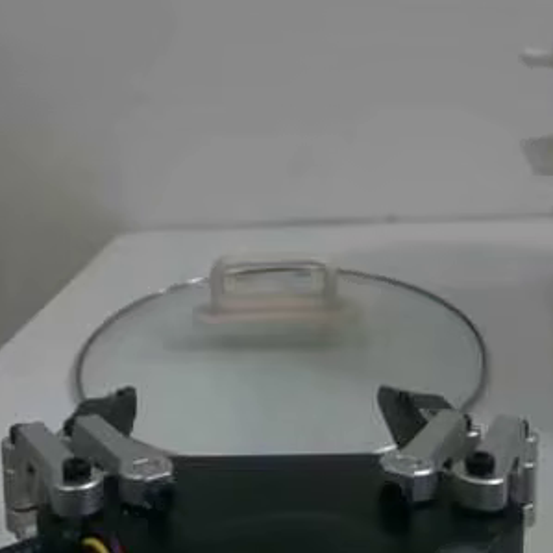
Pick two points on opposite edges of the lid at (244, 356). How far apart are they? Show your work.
True size ≈ 28.3 cm
Endpoints: (78, 356), (485, 356)
Size in pixels = 485 − 78 = 407 px
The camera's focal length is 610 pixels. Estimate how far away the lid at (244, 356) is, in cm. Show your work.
Distance = focal length × true size / size in pixels = 610 × 28.3 / 407 = 42.4 cm
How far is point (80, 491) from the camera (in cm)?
15.6
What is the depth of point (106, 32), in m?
0.690
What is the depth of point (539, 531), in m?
0.261
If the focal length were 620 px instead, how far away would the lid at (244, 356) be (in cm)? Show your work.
Distance = focal length × true size / size in pixels = 620 × 28.3 / 407 = 43.1 cm
